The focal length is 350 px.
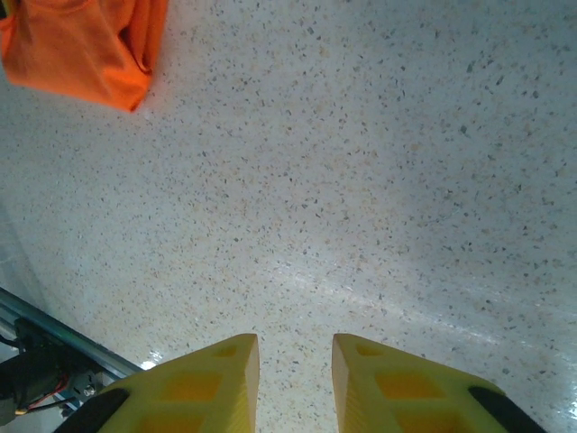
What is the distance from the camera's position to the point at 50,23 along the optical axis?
0.973 feet

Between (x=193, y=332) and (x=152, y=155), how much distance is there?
171 millimetres

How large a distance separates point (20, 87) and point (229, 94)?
30.5cm

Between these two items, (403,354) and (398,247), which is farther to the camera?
(398,247)

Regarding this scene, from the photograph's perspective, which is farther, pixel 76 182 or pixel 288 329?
pixel 76 182

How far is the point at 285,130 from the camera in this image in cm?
24.4

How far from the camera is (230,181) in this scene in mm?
277

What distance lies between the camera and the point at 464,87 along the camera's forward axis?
186mm

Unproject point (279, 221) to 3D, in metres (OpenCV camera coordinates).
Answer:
(-0.008, 0.001, 0.263)

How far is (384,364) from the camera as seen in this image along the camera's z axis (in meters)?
0.072

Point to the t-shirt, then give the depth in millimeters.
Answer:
(86,45), 283 millimeters

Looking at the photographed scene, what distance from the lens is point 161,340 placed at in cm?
37.1

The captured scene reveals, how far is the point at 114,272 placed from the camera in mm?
387

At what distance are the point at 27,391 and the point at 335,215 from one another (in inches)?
18.33

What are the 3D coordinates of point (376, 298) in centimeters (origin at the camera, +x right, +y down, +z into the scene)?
(5.8, 5.3, 23.8)

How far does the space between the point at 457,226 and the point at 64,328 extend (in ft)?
1.686

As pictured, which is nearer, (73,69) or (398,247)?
(398,247)

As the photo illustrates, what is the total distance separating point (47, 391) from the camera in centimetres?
46.3
